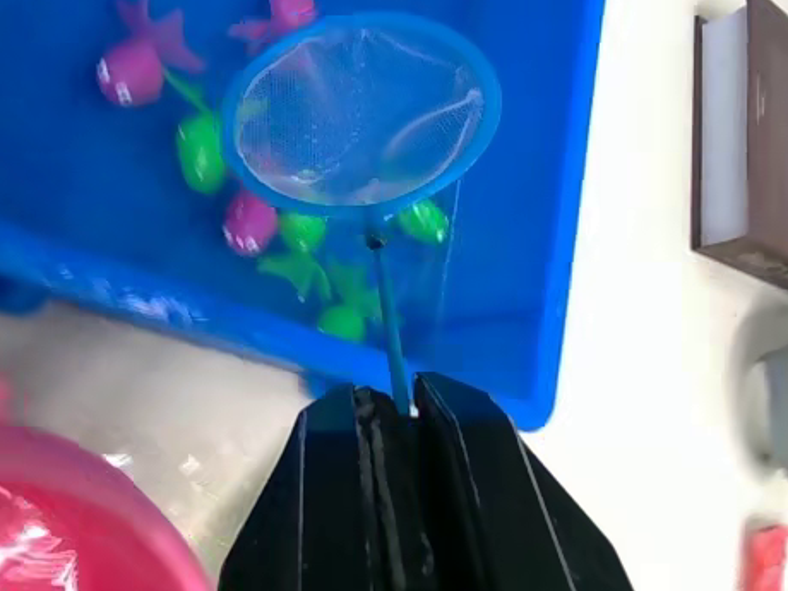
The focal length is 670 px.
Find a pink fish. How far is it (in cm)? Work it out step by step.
Position in the image: (131, 71)
Endpoints: (118, 1), (160, 94)
Size in the image = √((160 − 118)² + (94 − 1)²) = 102 px
Physical size ≈ 3.2 cm
Depth = focal length × physical size / size in the image = 670 × 3.2 / 102 = 21.0 cm
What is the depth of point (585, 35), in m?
0.23
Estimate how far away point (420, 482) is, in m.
0.07
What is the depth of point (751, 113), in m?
0.40
